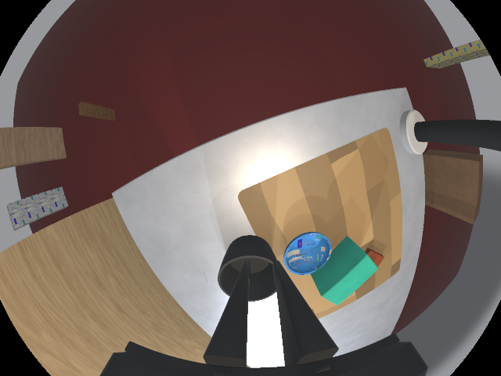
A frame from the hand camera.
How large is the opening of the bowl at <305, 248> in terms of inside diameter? 0.07 m.
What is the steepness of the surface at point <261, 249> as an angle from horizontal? 85°.
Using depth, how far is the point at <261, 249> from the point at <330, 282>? 0.13 m.
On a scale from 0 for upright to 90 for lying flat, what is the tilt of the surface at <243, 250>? 4°.
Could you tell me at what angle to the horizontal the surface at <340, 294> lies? 0°.
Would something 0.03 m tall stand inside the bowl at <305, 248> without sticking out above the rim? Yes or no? No.
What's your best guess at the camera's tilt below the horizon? 78°.
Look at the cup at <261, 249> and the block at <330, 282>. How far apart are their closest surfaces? 0.07 m.
